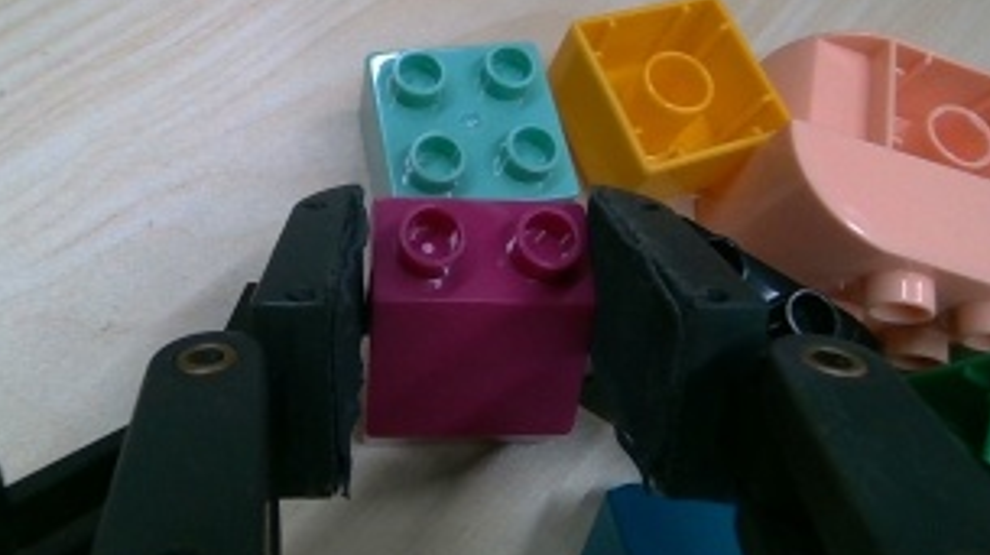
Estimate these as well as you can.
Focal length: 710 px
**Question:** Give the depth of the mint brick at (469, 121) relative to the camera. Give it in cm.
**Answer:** approx. 11.9 centimeters

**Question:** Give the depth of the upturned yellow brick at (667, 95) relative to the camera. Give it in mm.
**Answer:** approx. 130 millimeters

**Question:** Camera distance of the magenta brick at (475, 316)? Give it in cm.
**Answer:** approx. 8.4 centimeters

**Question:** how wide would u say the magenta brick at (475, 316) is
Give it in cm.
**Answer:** approx. 2.6 centimeters

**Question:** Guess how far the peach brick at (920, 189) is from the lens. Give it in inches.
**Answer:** approx. 4.3 inches

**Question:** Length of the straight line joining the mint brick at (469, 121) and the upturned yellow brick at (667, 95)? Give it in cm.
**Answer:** approx. 4.0 centimeters

